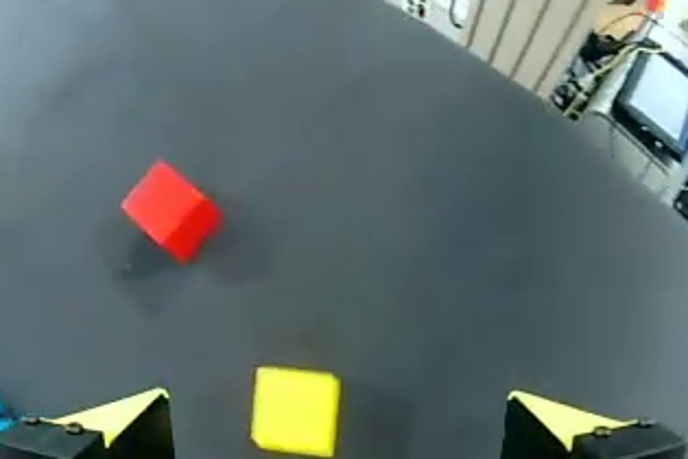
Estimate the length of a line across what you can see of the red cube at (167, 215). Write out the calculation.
Physical span ≈ 2.9 cm
Edges: (151, 235), (193, 186)
Apparent span = √((193 − 151)² + (235 − 186)²) = 65 px
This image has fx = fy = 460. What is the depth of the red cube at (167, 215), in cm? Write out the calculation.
Distance = focal length × physical span / apparent span = 460 × 2.9 / 65 = 20.5 cm
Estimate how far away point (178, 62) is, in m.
0.258
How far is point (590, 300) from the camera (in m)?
0.206
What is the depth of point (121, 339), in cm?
21.1
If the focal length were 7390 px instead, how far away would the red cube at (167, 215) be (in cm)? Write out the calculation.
Distance = focal length × physical span / apparent span = 7390 × 2.9 / 65 = 329.7 cm
